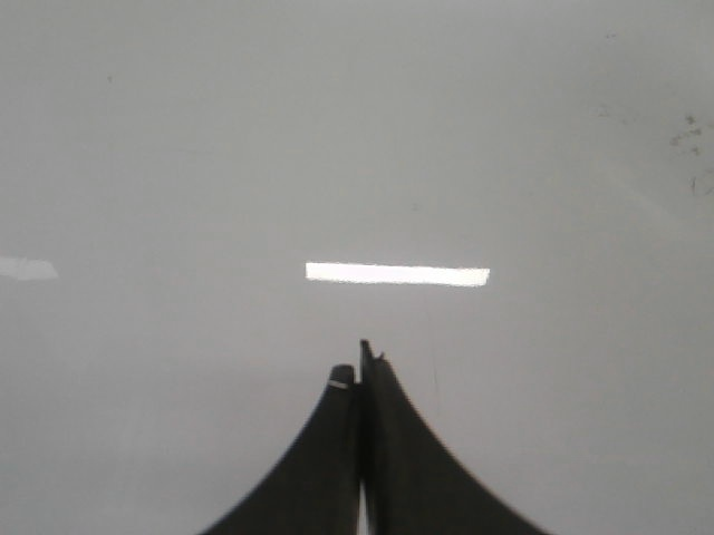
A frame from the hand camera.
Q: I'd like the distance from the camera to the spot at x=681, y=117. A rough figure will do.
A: Somewhere near 38 centimeters.
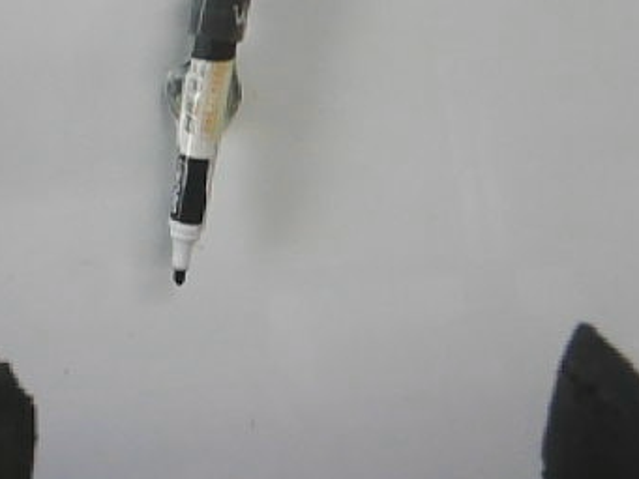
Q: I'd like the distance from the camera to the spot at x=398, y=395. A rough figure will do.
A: Somewhere near 44 centimeters.
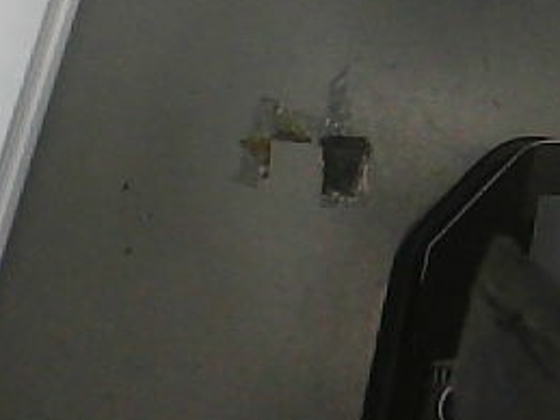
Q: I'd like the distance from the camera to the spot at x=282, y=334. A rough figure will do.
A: Somewhere near 109 centimeters.
